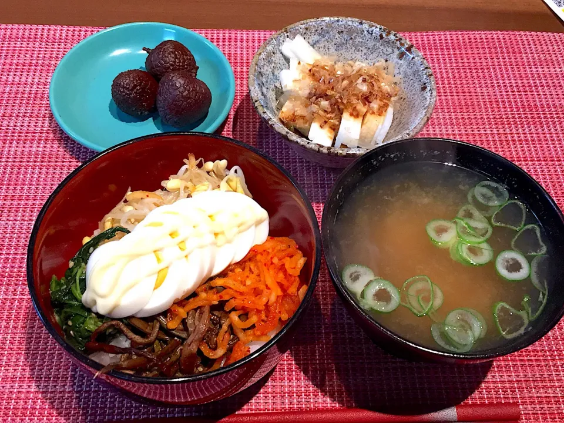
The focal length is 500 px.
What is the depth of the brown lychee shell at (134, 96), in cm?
33.3
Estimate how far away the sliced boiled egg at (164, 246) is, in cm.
23.6
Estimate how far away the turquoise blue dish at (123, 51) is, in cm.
35.4
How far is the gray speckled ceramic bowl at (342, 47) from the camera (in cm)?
33.2
